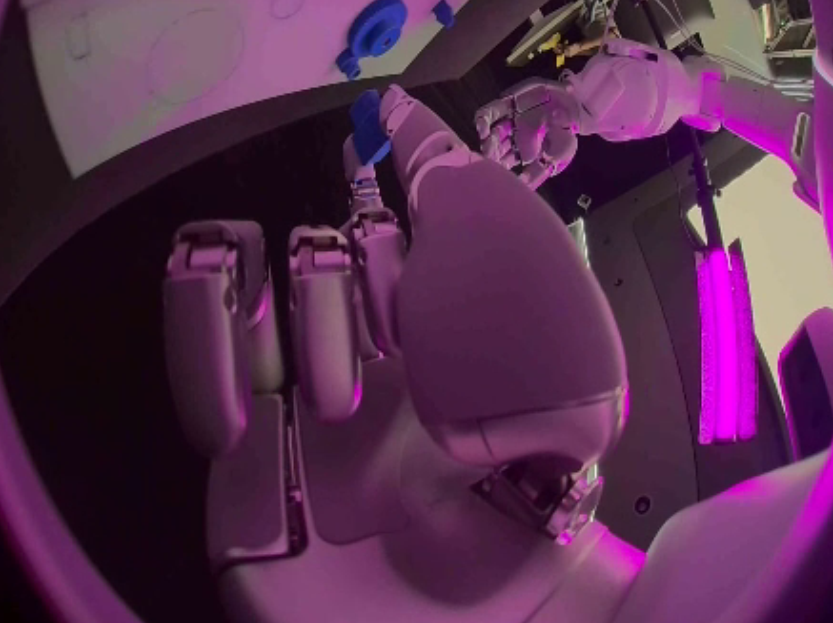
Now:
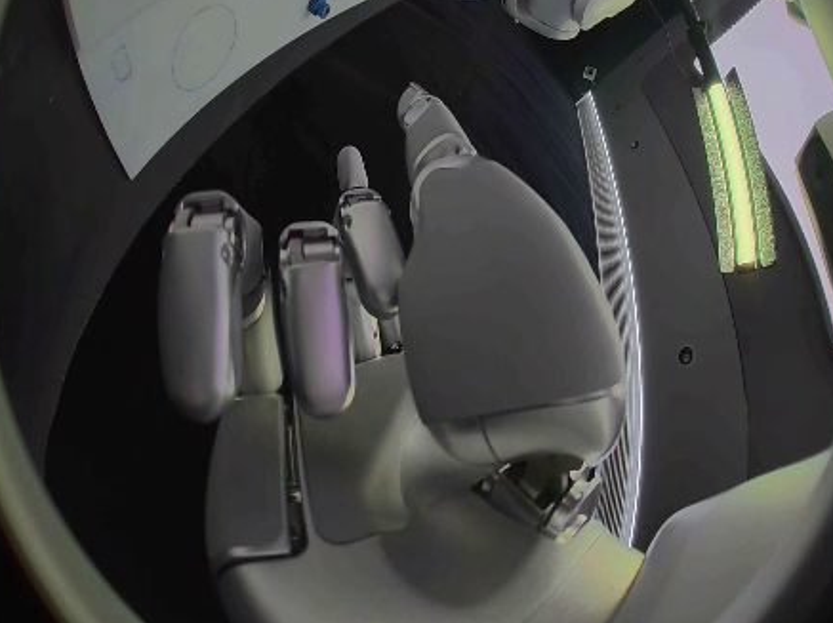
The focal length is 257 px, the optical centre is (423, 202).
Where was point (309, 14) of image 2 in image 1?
[336, 68]
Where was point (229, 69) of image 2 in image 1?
[225, 96]
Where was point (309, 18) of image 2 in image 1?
[335, 72]
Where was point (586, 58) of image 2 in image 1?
[584, 187]
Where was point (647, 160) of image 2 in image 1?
[628, 301]
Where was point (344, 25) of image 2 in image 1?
[368, 90]
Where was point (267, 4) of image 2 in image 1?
[290, 39]
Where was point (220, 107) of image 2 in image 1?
[207, 130]
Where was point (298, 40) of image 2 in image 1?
[315, 90]
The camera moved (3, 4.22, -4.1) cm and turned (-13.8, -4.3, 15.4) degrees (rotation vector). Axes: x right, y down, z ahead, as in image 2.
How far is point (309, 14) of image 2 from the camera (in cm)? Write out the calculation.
Same point in image 1: (336, 68)
Lens distortion: too large to triangulate
Depth ≈ 26.2 cm
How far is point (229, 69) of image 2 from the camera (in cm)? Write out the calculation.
Same point in image 1: (225, 96)
Lens distortion: too large to triangulate
Depth ≈ 18.9 cm
